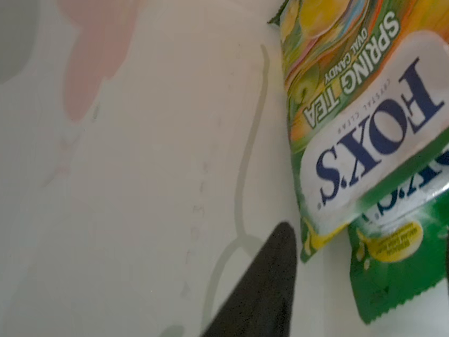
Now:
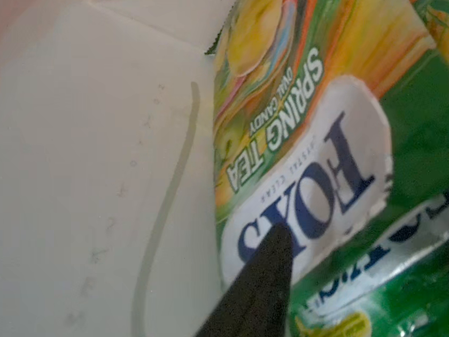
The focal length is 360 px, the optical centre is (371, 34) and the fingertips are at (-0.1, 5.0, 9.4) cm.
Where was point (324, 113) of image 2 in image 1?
[399, 60]
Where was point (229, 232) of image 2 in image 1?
[307, 159]
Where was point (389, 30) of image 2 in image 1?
out of view
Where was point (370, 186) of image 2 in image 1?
[440, 110]
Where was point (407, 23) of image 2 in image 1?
out of view
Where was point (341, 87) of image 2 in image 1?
[416, 39]
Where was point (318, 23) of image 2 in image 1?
out of view
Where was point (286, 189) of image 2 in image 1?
[361, 121]
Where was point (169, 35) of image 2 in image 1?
[240, 5]
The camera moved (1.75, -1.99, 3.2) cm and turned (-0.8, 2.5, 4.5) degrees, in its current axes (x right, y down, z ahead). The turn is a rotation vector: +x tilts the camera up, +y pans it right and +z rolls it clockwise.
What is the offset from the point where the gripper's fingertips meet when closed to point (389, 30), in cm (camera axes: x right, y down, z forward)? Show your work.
Match in image 1: out of view, so can't triangulate
Depth by eye ≈ 10.2 cm
Right of the camera = (x - centre x) · depth / focal length = (389 - 371) · 10.2 / 360 = 0.5 cm
Down from the camera = (y - centre y) · depth / focal length = (30 - 34) · 10.2 / 360 = -0.1 cm
Offset = (right, down, depth) - fingertips = (0.5, -0.1, 10.2) - (-0.1, 5.0, 9.4) = (0.6, -5.1, 0.8) cm
Between the fingers? no
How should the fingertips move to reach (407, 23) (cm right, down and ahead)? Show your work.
Match in image 1: out of view, so can't triangulate
Depth by eye ≈ 10.2 cm
Right of the camera = (x - centre x) · depth / focal length = (407 - 371) · 10.2 / 360 = 1.0 cm
Down from the camera = (y - centre y) · depth / focal length = (23 - 34) · 10.2 / 360 = -0.3 cm
Offset = (right, down, depth) - fingertips = (1.0, -0.3, 10.2) - (-0.1, 5.0, 9.4) = (1.1, -5.3, 0.8) cm
Between the fingers? no
